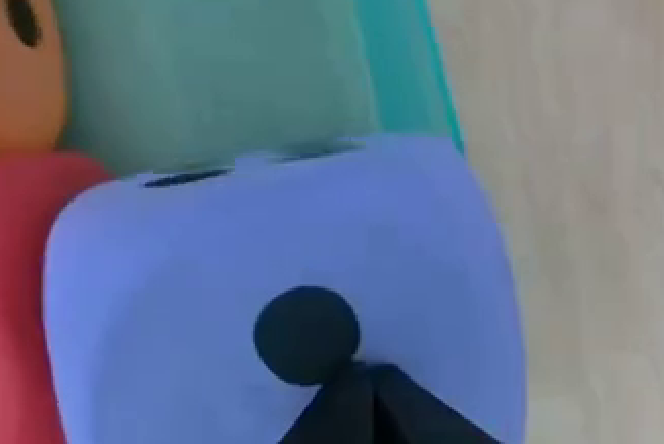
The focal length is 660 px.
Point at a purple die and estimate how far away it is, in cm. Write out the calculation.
Position in the image: (266, 267)
Opposite edges: (54, 371), (512, 285)
Apparent size = sqrt((512 - 54)**2 + (371 - 285)**2) = 466 px
Actual size ~ 8.3 cm
Depth = focal length * actual size / apparent size = 660 * 8.3 / 466 = 11.8 cm
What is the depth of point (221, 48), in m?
0.20
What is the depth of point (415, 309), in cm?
11.4
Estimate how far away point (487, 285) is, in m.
0.12
